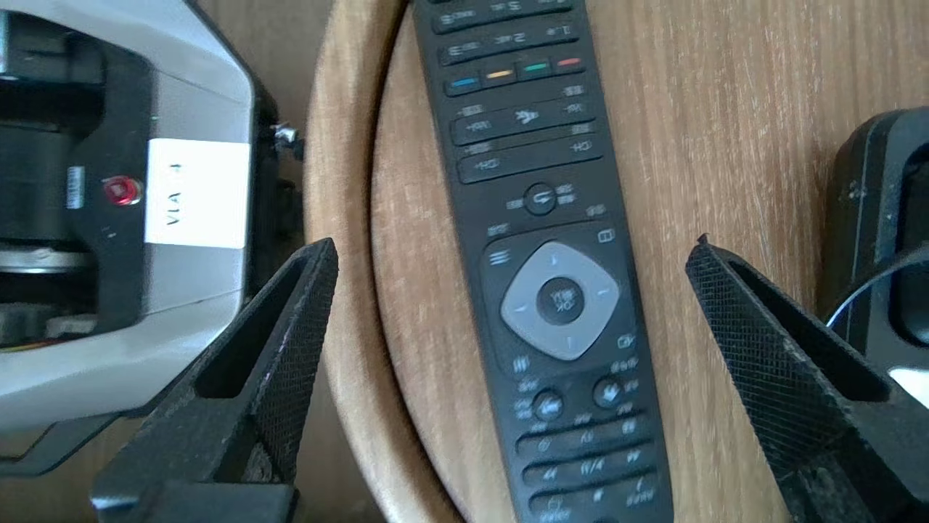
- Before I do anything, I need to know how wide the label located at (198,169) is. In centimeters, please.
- 9.9 cm
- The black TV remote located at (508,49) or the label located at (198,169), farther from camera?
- The label
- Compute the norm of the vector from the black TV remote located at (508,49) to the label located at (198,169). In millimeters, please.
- 419 mm
